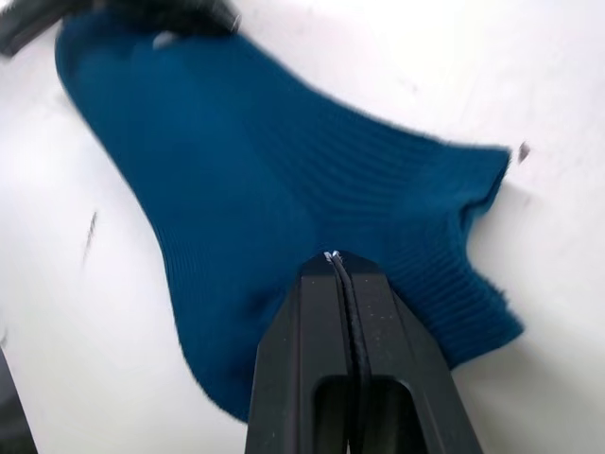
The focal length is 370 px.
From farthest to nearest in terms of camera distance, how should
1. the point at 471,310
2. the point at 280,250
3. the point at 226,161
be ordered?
the point at 226,161 > the point at 280,250 > the point at 471,310

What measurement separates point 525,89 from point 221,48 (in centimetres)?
12.7

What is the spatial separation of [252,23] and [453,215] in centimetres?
14.6

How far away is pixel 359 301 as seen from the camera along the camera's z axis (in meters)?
0.069

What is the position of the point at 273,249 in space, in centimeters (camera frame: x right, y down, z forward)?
(-0.9, 0.7, 11.1)

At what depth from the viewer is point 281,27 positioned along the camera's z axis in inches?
6.88

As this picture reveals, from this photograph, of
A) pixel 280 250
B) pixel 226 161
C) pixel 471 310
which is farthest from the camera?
pixel 226 161

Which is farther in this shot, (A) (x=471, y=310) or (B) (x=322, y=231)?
(B) (x=322, y=231)

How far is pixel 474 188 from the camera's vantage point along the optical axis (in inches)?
4.03

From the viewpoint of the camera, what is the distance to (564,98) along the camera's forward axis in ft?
0.399

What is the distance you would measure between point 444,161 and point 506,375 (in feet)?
0.199

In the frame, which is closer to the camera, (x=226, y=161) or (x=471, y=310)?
(x=471, y=310)

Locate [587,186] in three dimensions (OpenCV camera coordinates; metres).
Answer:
(0.082, -0.011, 0.105)

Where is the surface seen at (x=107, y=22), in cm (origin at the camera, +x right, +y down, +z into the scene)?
(-9.6, -9.9, 17.7)

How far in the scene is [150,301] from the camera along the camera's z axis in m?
0.113

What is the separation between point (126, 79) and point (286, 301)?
148 millimetres

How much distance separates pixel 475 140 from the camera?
0.119 m

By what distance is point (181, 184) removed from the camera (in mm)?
134

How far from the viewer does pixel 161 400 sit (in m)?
0.098

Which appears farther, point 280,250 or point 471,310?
point 280,250

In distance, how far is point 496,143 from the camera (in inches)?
4.62

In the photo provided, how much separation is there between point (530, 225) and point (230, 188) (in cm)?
9.3

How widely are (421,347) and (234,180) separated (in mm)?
89
